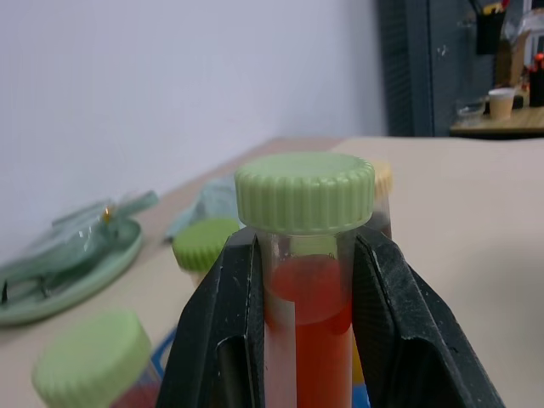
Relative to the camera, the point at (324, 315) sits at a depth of 8.0 centimetres.
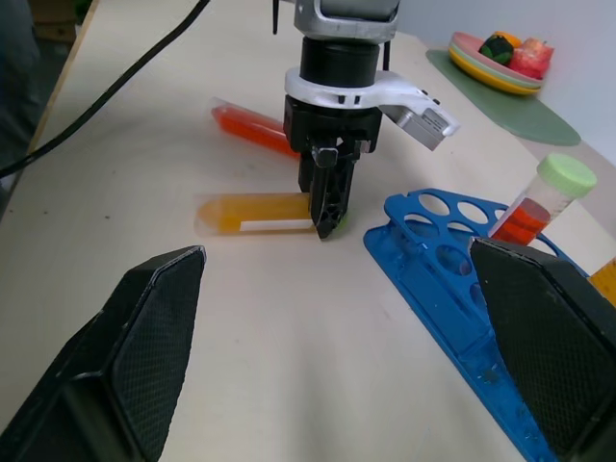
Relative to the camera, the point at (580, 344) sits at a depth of 6.2 centimetres.
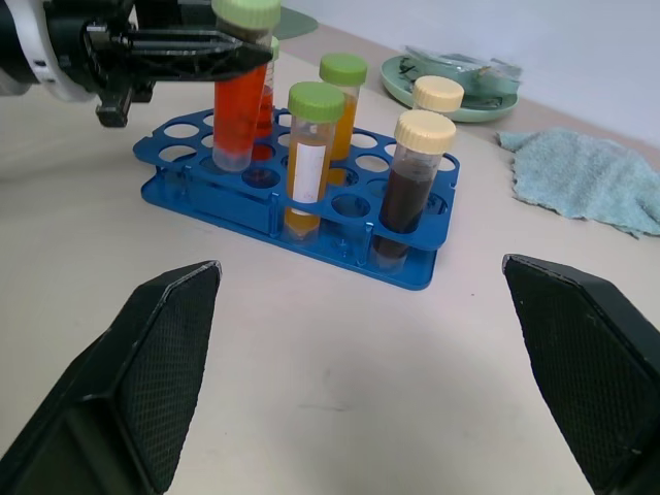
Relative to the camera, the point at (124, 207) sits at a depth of 32.7 centimetres.
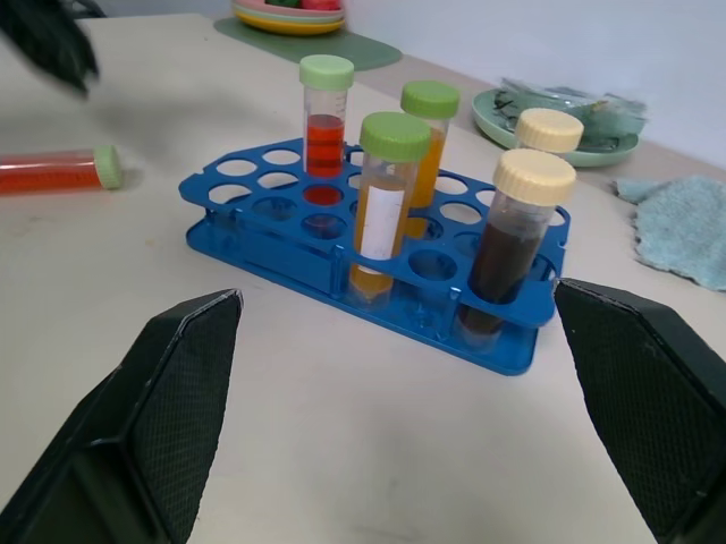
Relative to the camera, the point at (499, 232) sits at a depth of 21.2 centimetres.
